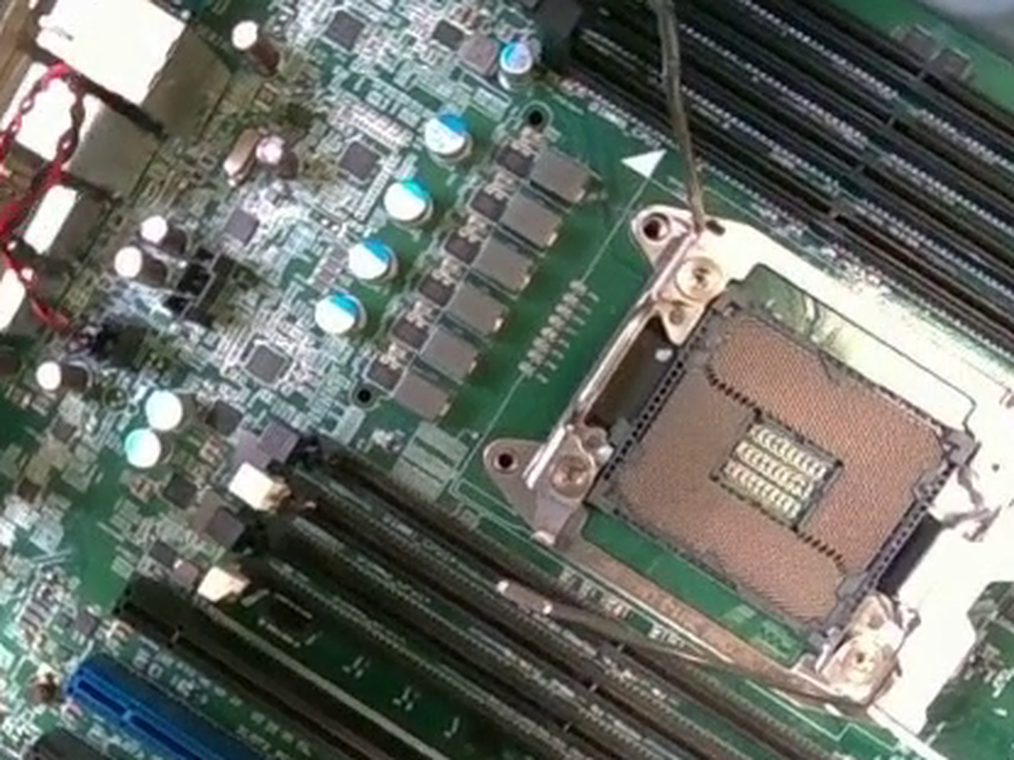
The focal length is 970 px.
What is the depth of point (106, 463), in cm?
21.0
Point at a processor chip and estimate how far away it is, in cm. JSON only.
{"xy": [785, 475], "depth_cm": 19.7}
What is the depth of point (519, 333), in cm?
19.9
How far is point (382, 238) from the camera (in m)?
0.20
